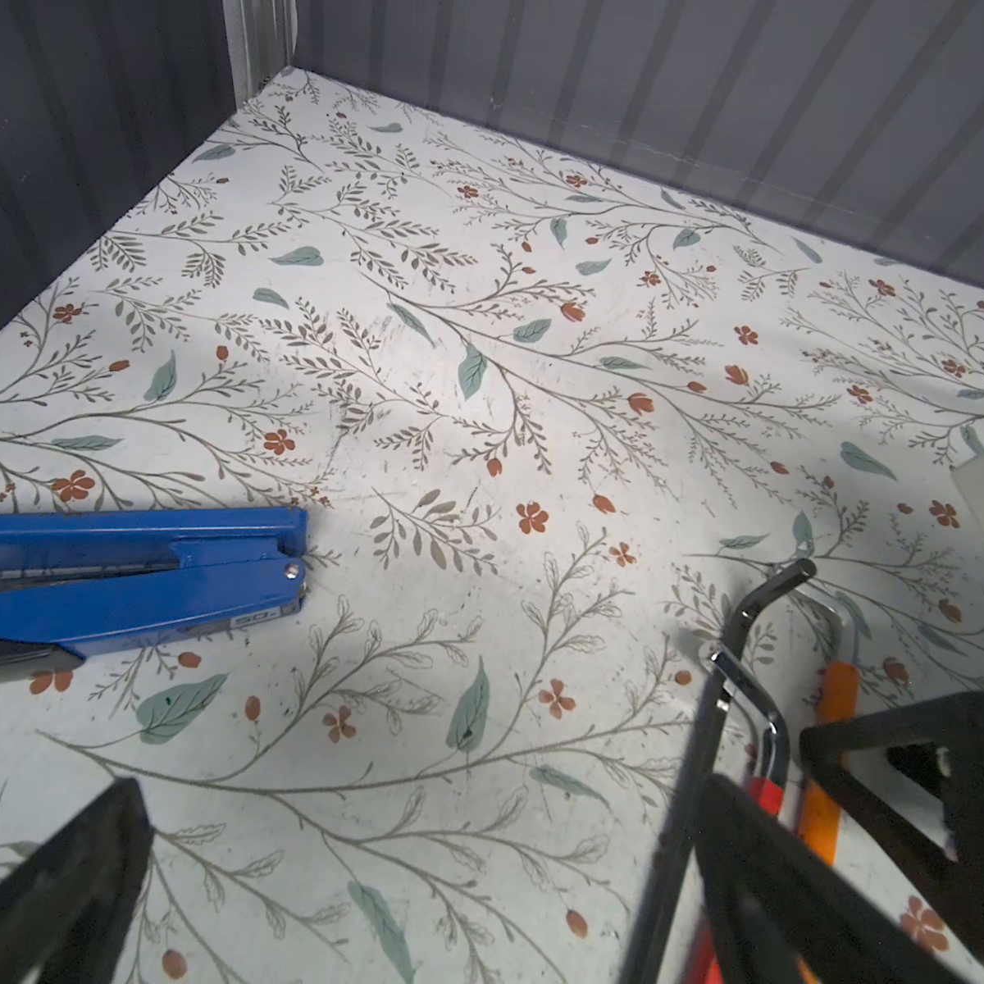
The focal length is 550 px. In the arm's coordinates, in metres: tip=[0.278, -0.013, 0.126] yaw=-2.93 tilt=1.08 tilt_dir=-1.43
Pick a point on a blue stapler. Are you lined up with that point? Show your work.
Blue stapler: at (65, 589)
Where the gripper would land, going straight down: (373, 859)
Offset right in the image ≈ -0.113 m
Offset up in the image ≈ 0.074 m
Image right, in the arm's axes = (cos(yaw), sin(yaw)) = (cos(-2.93), sin(-2.93)) = (-0.978, -0.210)
Image up, in the arm's axes = (-sin(yaw), cos(yaw)) = (0.210, -0.978)
Move = offset right × image right + offset up × image up = -0.113 × (-0.978, -0.210) + 0.074 × (0.210, -0.978) = (0.126, -0.049) m
New position = tip + move = (0.278, -0.013) + (0.126, -0.049) = (0.404, -0.062) m
Length of the move = √(0.126² + (-0.049)²) = 0.135 m
Lined up (within 0.02 m)? 0.135 ≥ 0.02, so no
